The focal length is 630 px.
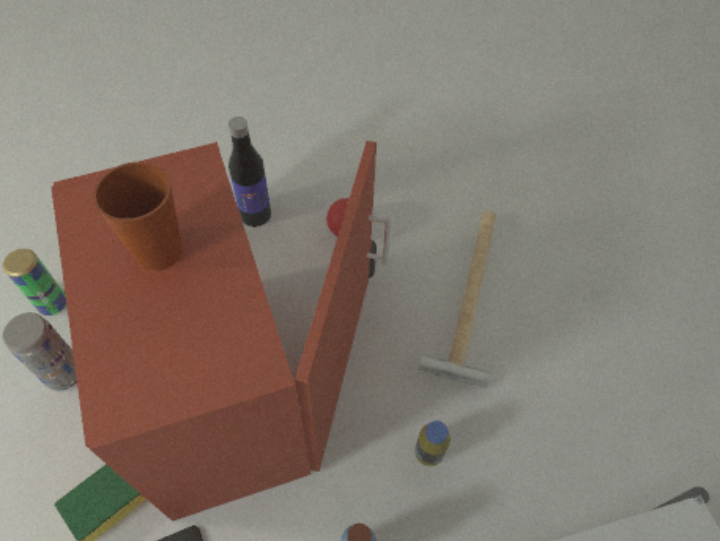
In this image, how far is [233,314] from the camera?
2.258 ft

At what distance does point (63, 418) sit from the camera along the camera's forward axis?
3.183 ft

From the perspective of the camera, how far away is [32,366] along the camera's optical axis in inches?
35.86

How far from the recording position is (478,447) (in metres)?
0.96

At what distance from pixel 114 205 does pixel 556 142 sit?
3.080 ft

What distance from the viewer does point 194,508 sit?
2.874 ft

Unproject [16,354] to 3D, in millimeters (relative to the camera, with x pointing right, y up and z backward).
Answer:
(-493, -120, -884)

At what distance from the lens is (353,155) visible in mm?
1284

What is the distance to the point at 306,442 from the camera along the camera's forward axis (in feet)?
2.70

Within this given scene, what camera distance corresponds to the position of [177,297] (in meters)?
0.70

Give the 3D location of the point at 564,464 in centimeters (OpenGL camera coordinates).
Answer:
(30.8, -29.2, -95.1)

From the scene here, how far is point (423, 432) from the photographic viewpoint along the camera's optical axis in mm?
894

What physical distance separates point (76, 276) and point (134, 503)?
373 millimetres

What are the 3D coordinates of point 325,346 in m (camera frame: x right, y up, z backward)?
(-0.040, -0.088, -0.725)

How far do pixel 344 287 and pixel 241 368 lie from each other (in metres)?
0.19
